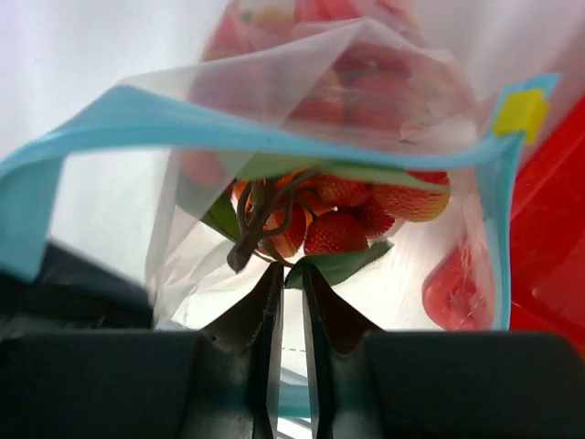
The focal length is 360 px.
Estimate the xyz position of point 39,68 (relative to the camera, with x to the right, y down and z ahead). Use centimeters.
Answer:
(-26.9, -16.3, 37.1)

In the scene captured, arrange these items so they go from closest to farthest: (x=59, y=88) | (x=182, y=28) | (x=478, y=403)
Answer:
(x=478, y=403)
(x=182, y=28)
(x=59, y=88)

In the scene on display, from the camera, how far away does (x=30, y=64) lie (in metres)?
0.374

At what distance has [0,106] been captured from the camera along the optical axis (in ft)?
1.315

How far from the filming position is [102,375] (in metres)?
0.031

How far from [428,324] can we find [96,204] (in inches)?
14.16

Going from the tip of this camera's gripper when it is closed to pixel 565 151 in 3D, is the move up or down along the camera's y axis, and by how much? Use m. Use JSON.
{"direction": "up", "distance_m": 0.057}

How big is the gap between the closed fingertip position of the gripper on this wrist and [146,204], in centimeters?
28.3

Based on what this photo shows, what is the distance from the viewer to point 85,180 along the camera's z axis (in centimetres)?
38.2

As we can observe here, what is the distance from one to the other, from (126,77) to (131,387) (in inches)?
14.70

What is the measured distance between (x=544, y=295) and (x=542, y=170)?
0.129 meters

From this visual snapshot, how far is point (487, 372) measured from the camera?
1.24 inches

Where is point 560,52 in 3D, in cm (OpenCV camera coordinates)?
(17.5, -11.3, 23.5)

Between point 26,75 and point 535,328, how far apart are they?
0.537 m

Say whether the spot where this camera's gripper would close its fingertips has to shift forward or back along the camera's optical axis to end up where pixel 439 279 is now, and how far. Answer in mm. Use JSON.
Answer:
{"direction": "forward", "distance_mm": 70}

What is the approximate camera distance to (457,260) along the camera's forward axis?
21.3cm

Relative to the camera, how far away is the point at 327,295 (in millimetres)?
103

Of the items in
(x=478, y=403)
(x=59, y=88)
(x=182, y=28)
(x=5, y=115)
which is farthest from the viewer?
(x=5, y=115)

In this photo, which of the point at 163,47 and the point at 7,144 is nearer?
the point at 163,47

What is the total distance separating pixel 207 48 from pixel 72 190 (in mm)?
221

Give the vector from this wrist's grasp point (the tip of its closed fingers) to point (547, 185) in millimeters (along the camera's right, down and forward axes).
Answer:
(180, -47, 103)

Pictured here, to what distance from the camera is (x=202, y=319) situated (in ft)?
1.264

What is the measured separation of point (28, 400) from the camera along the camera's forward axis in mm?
30

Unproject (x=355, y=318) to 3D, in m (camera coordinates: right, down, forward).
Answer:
(0.014, 0.023, 0.086)

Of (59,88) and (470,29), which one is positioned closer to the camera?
(470,29)

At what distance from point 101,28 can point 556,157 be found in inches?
15.24

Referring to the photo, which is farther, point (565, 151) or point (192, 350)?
point (565, 151)
